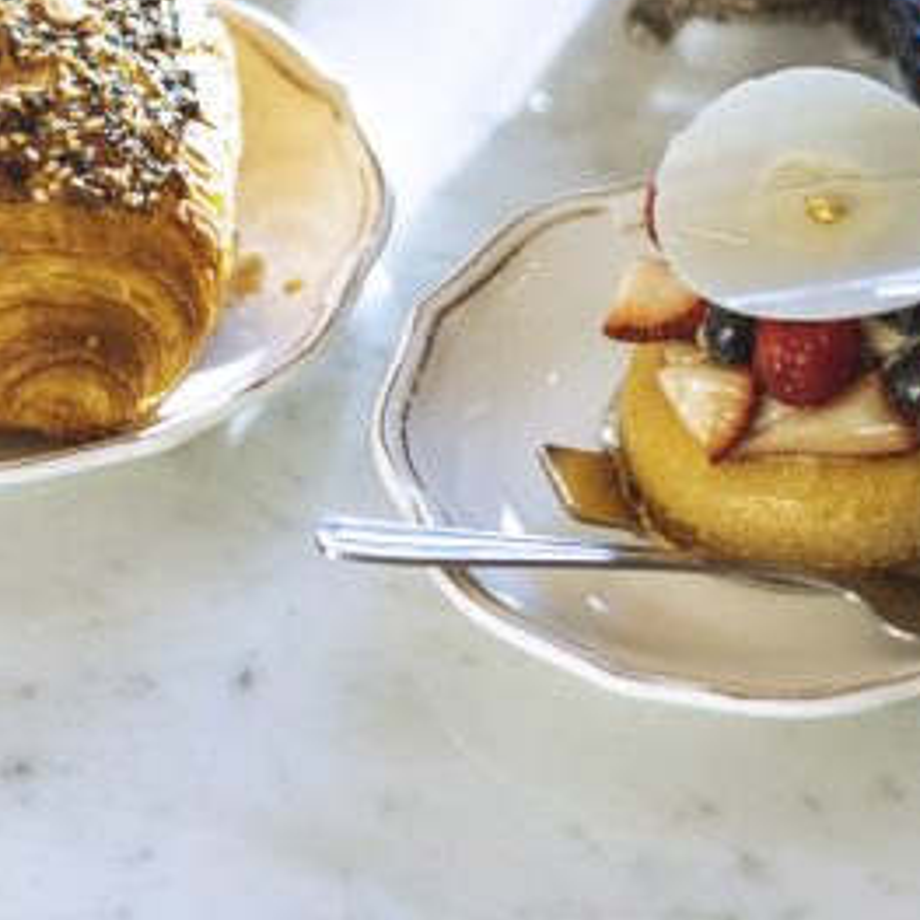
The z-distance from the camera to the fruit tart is 0.837 m.
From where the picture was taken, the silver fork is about 0.833 m away.
